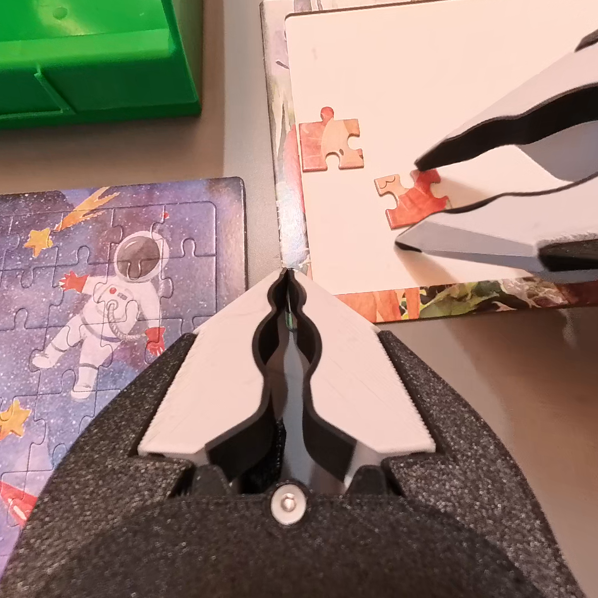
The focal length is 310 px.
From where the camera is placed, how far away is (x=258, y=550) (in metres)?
0.046

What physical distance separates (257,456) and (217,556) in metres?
0.029

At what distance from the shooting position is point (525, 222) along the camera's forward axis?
0.105 metres

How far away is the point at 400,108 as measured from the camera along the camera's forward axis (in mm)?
182

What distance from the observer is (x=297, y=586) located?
0.042 metres

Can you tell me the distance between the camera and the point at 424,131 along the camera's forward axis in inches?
7.00

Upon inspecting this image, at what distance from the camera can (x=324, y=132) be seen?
0.586 ft

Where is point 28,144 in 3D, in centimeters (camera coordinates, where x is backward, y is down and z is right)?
(-18.1, -9.0, -15.8)

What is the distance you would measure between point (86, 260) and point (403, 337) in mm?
162

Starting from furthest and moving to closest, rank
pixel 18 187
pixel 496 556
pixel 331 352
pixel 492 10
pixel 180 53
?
pixel 492 10 → pixel 18 187 → pixel 180 53 → pixel 331 352 → pixel 496 556

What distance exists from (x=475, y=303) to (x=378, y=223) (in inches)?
2.42

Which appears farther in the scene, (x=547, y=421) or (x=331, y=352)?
(x=547, y=421)

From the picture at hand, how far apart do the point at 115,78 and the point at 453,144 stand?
0.510 ft

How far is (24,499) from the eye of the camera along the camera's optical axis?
0.128 m

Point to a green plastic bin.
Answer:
[54,32]

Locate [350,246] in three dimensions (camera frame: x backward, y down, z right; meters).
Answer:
(-0.161, -0.027, 0.026)

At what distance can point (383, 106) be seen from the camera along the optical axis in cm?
18.3

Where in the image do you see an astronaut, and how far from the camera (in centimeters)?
(110, 308), 15.0 centimeters

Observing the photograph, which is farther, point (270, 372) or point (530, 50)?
point (530, 50)
